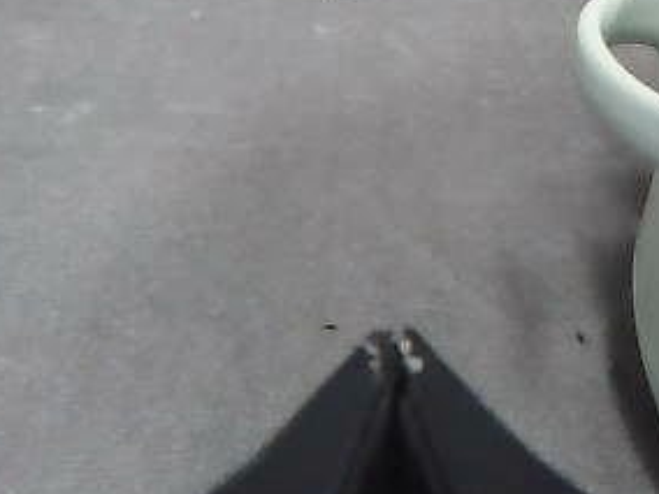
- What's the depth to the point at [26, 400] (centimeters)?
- Roughly 29.0 centimeters.
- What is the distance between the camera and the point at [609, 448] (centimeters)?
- The depth is 27.6 centimeters.
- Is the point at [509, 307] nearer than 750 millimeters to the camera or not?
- Yes.
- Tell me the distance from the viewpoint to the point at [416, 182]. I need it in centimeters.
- 36.9 centimeters.
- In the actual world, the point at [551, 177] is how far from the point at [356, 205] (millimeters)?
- 72 millimeters
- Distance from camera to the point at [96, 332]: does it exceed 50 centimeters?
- No.
